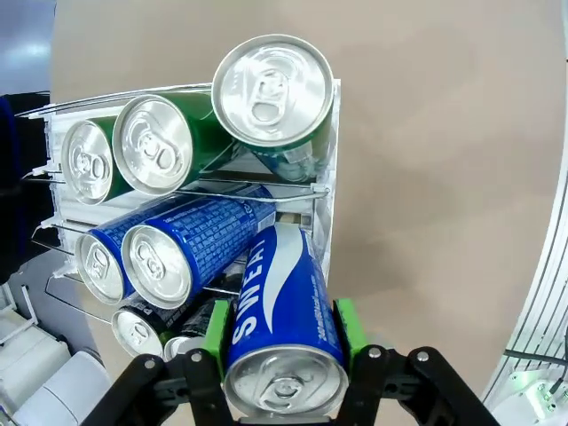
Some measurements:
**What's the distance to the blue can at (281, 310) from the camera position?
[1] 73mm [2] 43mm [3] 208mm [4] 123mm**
[4]

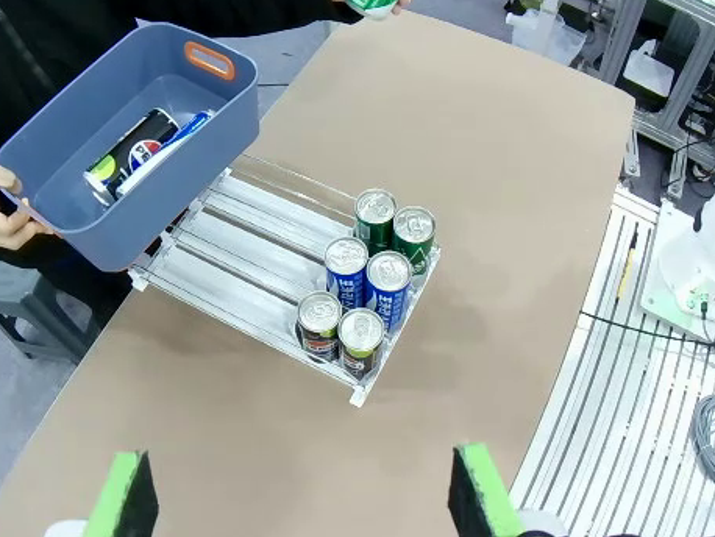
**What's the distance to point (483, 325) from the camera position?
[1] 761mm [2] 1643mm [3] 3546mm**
[1]

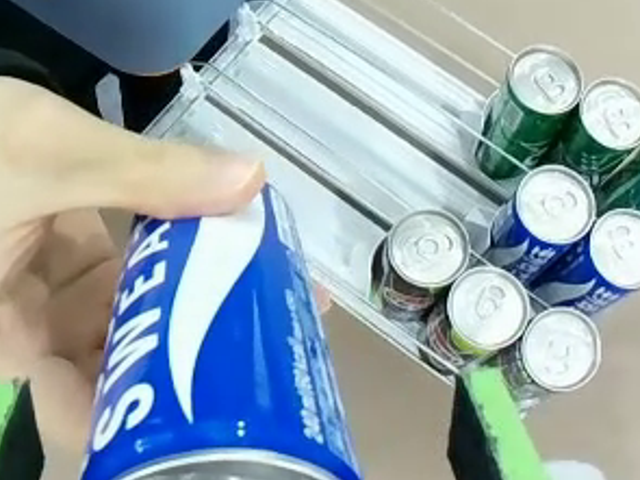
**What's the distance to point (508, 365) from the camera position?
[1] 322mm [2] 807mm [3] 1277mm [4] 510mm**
[4]

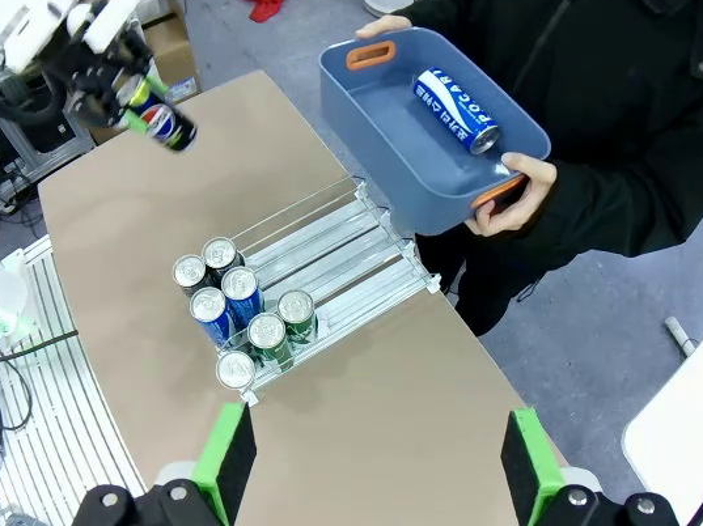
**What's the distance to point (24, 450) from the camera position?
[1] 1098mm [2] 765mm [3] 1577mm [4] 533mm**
[2]

